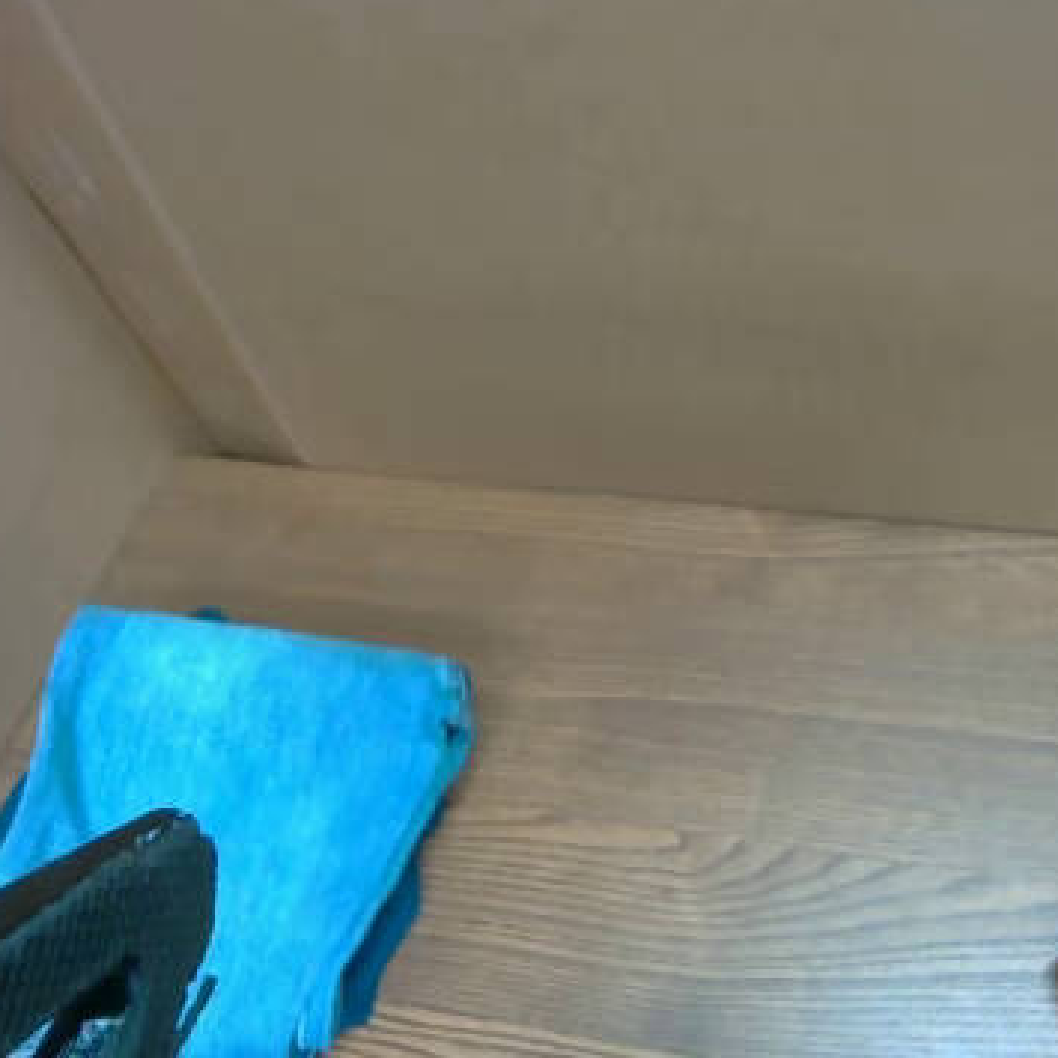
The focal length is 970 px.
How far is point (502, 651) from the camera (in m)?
0.689
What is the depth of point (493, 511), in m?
0.764
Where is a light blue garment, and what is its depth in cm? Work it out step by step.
Location: (278, 731)
Endpoints: (35, 743), (392, 887)
Apparent size = √((392 - 35)² + (887 - 743)²) = 385 px
Real size ≈ 21.8 cm
Depth = focal length × real size / apparent size = 970 × 21.8 / 385 = 54.9 cm
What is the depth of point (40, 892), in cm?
7.2
